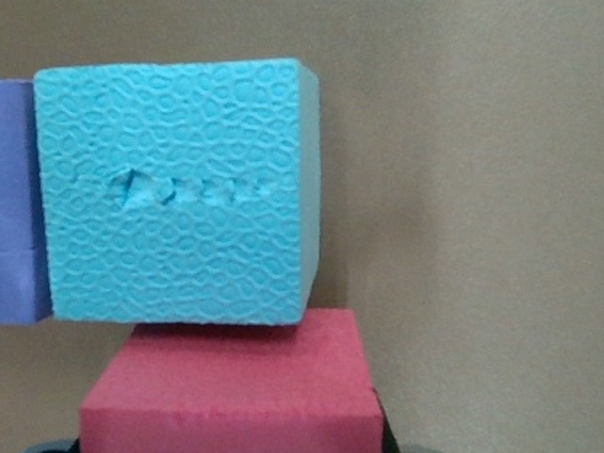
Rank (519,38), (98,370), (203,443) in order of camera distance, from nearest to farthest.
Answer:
(203,443) → (519,38) → (98,370)

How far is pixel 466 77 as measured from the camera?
0.170m

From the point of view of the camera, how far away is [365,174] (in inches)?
6.99

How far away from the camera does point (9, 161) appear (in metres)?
0.127

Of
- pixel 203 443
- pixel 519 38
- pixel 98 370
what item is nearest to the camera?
pixel 203 443

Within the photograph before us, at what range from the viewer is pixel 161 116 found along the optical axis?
4.72 inches

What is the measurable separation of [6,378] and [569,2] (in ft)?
0.736

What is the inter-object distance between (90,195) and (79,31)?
0.264 feet

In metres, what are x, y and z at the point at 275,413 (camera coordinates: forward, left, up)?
(0.109, 0.005, -0.036)

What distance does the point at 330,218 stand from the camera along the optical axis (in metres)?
0.181

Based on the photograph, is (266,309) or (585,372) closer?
(266,309)

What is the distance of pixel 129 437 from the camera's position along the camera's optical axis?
0.107 metres

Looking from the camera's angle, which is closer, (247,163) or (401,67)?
(247,163)

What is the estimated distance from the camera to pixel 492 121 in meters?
0.171

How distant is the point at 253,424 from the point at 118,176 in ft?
0.198

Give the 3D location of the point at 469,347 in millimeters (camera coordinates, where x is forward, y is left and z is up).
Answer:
(184, -54, -39)

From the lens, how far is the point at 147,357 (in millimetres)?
126

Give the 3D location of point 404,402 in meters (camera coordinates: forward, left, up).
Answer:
(0.189, -0.034, -0.059)

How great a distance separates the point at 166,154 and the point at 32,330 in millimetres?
114

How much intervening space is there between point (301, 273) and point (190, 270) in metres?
0.025

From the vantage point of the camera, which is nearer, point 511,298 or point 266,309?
point 266,309

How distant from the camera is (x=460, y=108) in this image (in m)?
0.172

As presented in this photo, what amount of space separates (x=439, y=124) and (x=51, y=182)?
0.366ft
